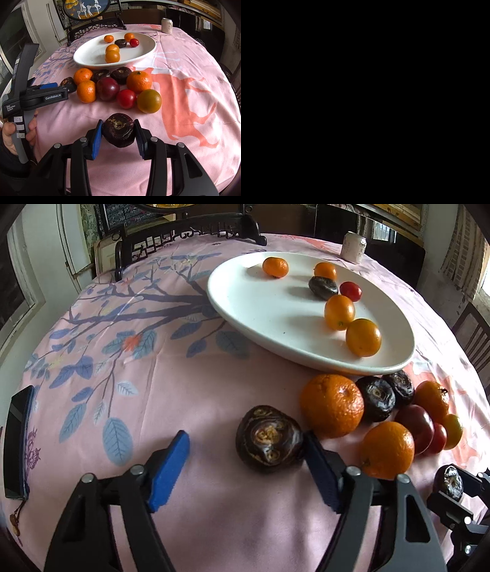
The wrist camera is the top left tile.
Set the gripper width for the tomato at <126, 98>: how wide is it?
2.9 centimetres

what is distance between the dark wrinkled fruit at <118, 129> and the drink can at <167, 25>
53.6 centimetres

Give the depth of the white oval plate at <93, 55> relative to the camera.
26.8 centimetres

